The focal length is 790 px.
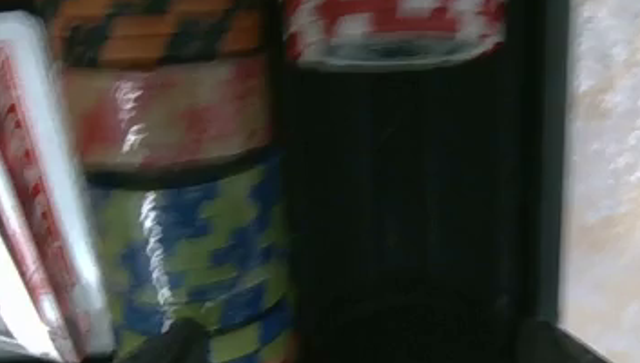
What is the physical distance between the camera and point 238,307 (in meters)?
0.154

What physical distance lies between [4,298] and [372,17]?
9.9 cm

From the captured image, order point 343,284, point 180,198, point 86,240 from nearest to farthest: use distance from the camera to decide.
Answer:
point 180,198 < point 86,240 < point 343,284

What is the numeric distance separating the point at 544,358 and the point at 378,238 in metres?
0.068

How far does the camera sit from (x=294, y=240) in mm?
169

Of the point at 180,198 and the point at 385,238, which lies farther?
the point at 385,238

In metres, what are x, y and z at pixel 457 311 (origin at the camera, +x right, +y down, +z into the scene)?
(0.032, 0.030, 0.181)

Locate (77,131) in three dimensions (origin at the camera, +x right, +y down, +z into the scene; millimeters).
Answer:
(-44, -9, 147)

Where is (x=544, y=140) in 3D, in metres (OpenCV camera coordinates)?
(0.043, -0.008, 0.148)

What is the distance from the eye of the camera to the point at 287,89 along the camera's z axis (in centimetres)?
16.2

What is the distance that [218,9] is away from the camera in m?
0.138

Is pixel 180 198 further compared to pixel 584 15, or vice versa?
pixel 584 15

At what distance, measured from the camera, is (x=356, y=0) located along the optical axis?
13.2 cm

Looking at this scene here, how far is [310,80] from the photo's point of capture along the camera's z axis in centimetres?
17.0

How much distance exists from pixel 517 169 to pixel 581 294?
0.058m

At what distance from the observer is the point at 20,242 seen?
16.5cm

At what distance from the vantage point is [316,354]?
6.89 inches

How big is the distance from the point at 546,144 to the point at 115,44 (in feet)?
0.262

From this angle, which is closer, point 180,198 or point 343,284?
point 180,198

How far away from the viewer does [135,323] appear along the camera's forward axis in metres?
0.156

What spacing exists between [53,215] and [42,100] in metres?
0.023

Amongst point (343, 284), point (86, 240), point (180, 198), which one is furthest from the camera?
point (343, 284)

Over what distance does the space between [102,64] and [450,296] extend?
96 mm
